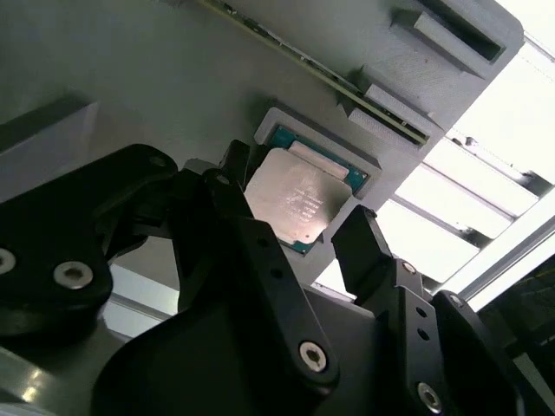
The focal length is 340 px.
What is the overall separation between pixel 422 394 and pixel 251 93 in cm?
12.5

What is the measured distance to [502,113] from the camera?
0.506ft

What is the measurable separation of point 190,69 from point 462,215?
0.156 metres

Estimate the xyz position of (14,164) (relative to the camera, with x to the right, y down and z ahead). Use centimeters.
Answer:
(-9.0, -1.4, 11.6)

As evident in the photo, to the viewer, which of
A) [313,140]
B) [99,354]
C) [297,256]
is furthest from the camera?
[297,256]

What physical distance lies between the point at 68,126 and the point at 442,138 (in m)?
0.162

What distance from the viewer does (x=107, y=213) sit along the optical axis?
0.256ft

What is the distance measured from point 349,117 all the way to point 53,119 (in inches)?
4.51

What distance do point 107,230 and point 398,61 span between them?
0.124 metres

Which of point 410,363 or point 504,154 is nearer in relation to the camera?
point 410,363

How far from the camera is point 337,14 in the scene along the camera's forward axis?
131mm

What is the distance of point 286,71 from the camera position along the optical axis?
14.3 cm

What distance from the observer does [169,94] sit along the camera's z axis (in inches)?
5.92

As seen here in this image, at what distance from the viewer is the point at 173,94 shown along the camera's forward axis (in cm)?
15.0

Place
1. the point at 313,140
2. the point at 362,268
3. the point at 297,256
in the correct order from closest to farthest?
the point at 362,268 < the point at 313,140 < the point at 297,256

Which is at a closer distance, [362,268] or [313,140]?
[362,268]

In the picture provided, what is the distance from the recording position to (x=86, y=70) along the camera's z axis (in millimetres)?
147

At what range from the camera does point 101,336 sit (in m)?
0.061

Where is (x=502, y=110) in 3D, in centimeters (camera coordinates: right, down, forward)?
(10.2, -4.3, 15.4)

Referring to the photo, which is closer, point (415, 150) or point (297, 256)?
point (415, 150)

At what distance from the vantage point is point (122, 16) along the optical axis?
13.5 cm

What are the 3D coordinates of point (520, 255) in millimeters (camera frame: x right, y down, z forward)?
(140, 28, 194)
